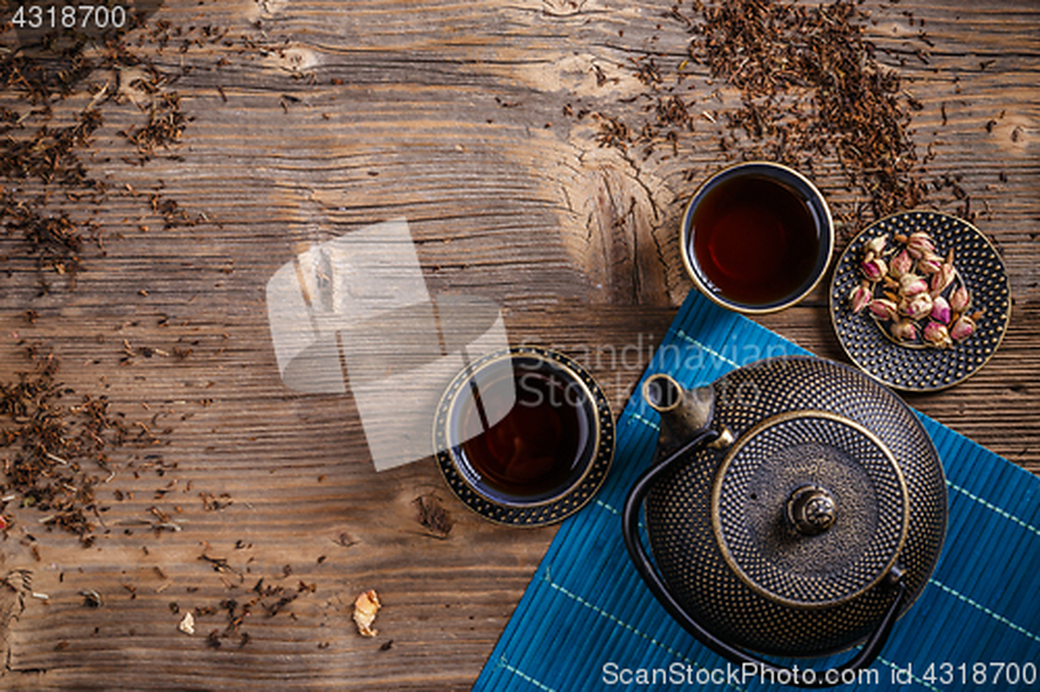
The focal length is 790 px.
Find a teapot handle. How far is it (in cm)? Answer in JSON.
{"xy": [710, 636], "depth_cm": 36.1}
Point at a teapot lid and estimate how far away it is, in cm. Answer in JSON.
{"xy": [810, 510], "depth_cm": 34.1}
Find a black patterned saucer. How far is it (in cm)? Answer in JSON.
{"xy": [924, 358], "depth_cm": 46.7}
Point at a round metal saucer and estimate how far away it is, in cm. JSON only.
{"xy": [527, 510], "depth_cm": 45.5}
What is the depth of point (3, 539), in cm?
49.3
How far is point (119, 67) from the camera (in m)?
0.493
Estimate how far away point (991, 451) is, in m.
0.477
